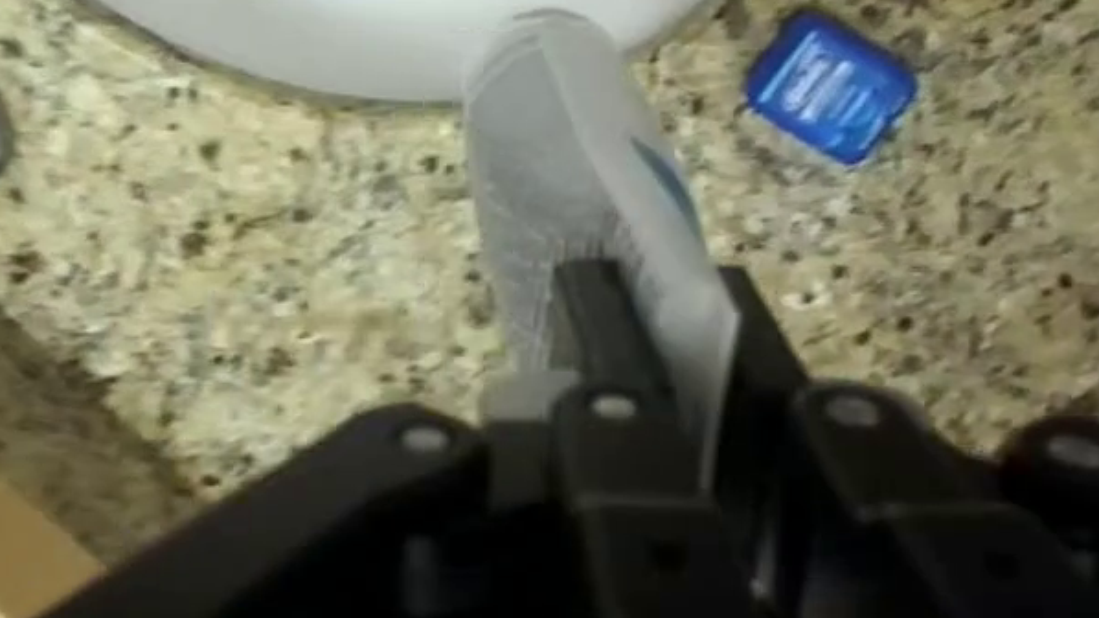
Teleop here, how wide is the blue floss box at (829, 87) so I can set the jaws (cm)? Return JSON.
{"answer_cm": 5.3}
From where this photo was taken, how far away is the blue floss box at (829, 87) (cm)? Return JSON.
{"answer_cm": 47.9}
